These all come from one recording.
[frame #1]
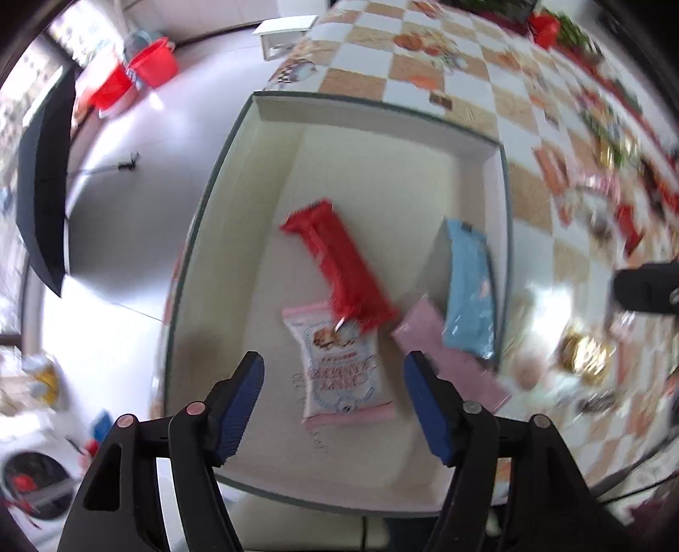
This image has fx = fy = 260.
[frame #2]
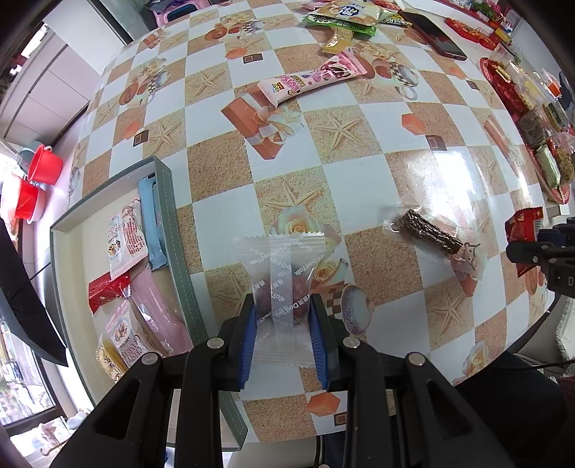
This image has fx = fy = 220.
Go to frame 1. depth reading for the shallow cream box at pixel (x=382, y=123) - 0.177 m
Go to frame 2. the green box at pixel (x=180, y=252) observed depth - 0.178 m
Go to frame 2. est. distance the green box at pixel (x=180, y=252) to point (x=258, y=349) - 0.113 m
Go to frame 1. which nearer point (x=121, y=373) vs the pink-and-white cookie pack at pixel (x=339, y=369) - The pink-and-white cookie pack at pixel (x=339, y=369)
